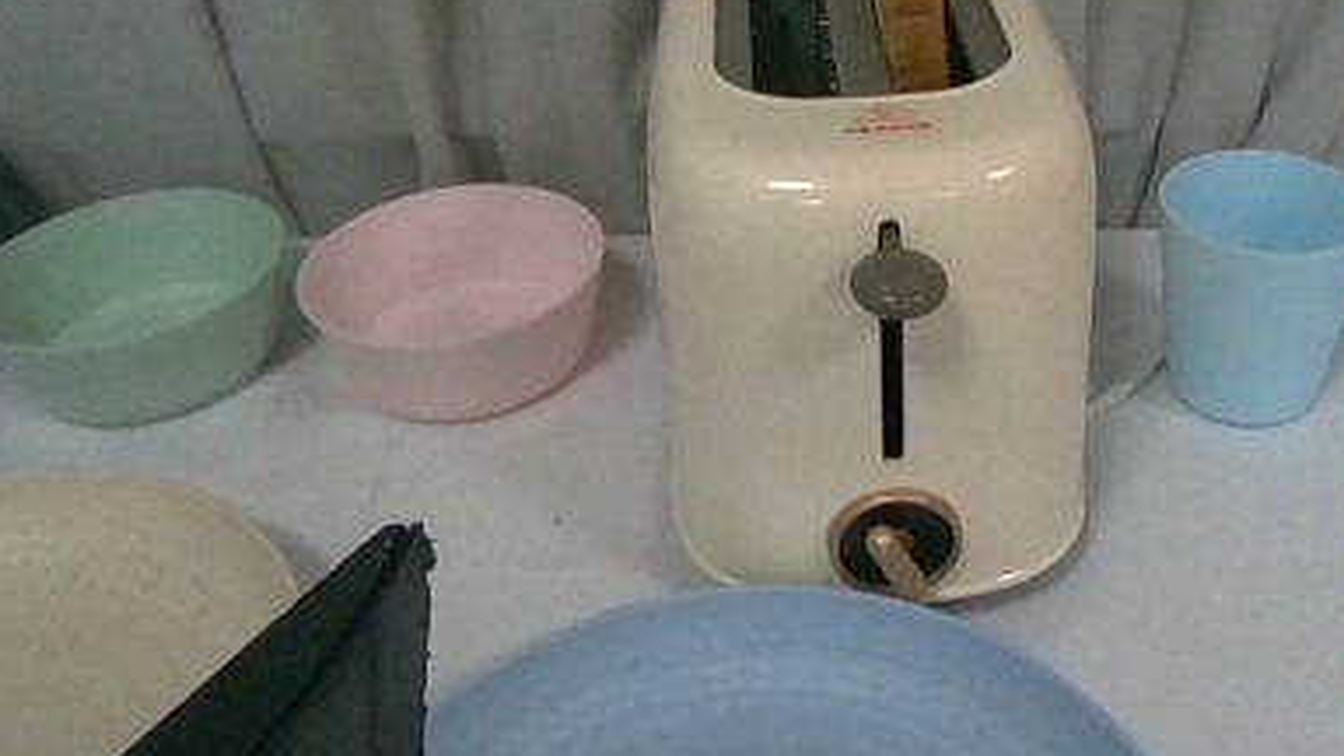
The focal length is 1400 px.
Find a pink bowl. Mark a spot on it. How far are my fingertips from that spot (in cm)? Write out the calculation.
Where the fingertips would meet: at (940, 533), depth ≈ 10.0 cm
Pink bowl: at (449, 295), depth ≈ 58.6 cm
Forward = object depth - fingertip depth = 58.6 - 10.0 = 48.6 cm
Right of the fingertips ≈ -16.8 cm
Down from the fingertips ≈ 0.9 cm
Total distance = √(forward² + right² + down²) = √(48.6² + (-16.8)² + 0.9²) = 51.4 cm
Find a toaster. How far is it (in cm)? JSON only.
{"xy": [764, 243], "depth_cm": 36.6}
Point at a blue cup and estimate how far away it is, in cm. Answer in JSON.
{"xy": [1268, 278], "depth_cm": 47.2}
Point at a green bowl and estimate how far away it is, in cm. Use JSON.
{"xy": [120, 302], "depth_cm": 58.0}
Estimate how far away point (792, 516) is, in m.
0.403
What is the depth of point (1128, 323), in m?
0.575
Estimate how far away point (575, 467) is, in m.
0.501
